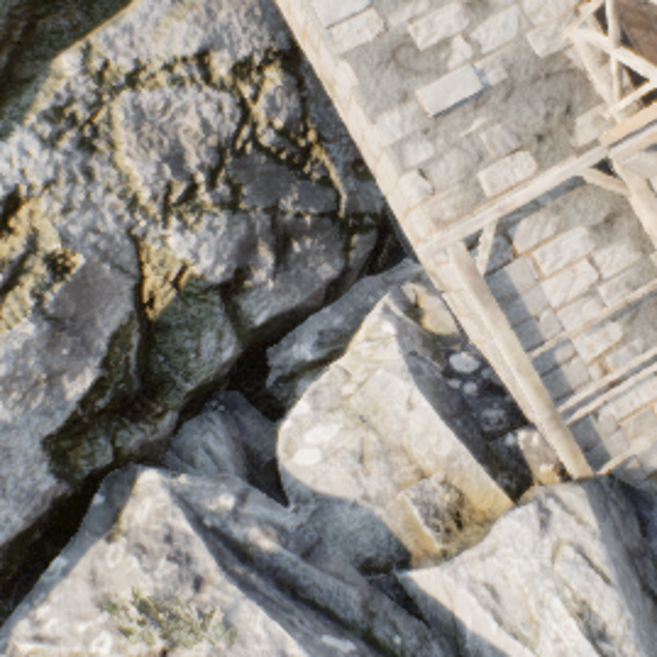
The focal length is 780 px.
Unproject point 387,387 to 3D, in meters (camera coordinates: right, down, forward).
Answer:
(0.75, 0.68, 9.51)

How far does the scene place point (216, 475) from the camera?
30.7ft

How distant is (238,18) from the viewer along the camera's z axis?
10.3 metres

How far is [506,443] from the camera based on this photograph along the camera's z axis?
9291 millimetres

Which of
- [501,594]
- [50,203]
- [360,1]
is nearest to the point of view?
[501,594]

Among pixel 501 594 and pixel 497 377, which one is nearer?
pixel 501 594

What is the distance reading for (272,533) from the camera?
8.72 meters

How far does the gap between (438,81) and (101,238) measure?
4.33 metres

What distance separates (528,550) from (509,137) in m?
4.57

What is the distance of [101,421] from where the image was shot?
9.44 metres

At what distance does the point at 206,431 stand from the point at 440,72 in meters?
5.18

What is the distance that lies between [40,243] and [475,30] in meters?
5.55

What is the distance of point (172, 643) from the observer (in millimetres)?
7791

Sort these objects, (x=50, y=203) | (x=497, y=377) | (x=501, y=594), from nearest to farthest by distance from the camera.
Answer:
(x=501, y=594) → (x=50, y=203) → (x=497, y=377)

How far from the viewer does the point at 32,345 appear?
29.5 ft

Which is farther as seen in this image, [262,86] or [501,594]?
[262,86]

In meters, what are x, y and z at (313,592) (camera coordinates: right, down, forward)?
(-0.10, 2.68, 8.33)

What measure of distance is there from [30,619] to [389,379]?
4.54m

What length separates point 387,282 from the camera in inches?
427

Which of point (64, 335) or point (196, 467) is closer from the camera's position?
point (64, 335)

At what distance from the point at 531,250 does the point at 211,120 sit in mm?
4408

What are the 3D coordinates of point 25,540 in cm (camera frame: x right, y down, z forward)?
(-322, 226, 907)

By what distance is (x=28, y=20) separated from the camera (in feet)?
33.4
